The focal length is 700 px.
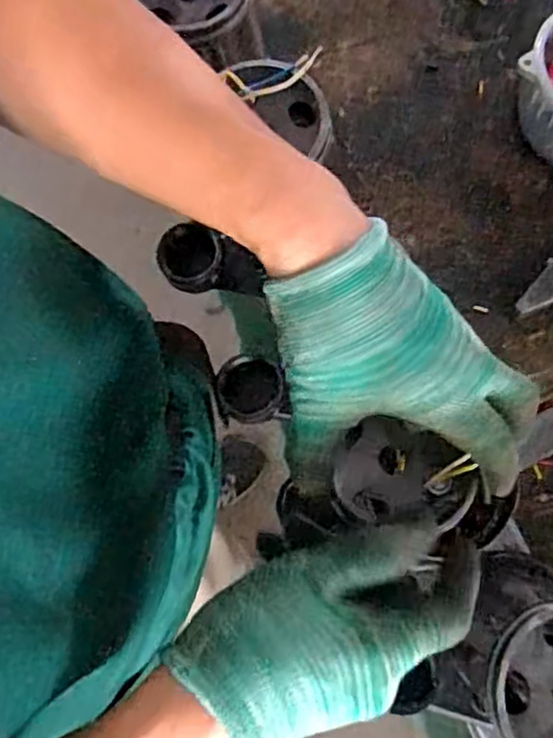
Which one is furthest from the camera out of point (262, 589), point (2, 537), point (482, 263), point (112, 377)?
point (482, 263)

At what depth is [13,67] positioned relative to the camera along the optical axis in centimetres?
32.7

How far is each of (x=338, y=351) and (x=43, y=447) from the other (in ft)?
0.428

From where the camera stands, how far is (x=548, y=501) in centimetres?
56.9

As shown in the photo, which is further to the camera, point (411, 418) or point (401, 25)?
point (401, 25)

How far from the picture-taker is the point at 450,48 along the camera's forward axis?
26.34 inches

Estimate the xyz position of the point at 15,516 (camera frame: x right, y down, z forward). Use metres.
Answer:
(-0.098, 0.055, 0.282)

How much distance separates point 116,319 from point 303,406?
4.07 inches

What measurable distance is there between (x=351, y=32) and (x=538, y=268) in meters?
0.307

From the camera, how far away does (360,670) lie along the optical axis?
0.984ft

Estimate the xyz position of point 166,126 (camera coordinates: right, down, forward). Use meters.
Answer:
(-0.049, -0.112, 0.319)

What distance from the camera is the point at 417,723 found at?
126.4 centimetres

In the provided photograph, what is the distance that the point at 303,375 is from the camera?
0.331 metres

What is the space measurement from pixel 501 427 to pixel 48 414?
208mm

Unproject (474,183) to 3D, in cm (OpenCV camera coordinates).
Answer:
(18.9, -17.7, 63.5)

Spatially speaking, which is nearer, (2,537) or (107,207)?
(2,537)

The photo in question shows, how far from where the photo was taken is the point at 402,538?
0.316m

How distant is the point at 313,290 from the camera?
0.313 m

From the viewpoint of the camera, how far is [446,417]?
0.324 metres

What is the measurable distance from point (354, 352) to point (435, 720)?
45.81 inches

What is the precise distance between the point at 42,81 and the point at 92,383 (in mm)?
141

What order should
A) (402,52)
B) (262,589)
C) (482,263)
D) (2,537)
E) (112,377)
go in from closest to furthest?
(2,537)
(262,589)
(112,377)
(482,263)
(402,52)

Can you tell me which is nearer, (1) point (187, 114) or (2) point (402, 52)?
(1) point (187, 114)
